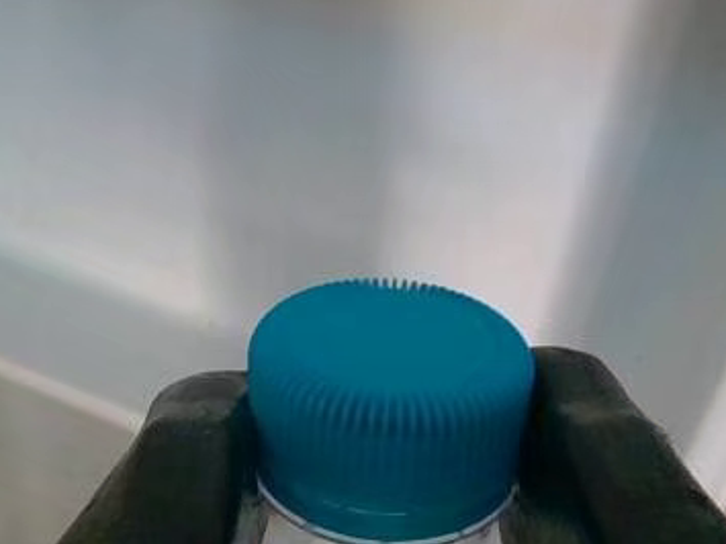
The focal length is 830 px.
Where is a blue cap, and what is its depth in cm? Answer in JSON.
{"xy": [389, 401], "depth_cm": 7.6}
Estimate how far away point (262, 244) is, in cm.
30.3
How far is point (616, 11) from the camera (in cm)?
20.9
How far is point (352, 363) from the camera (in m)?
0.083
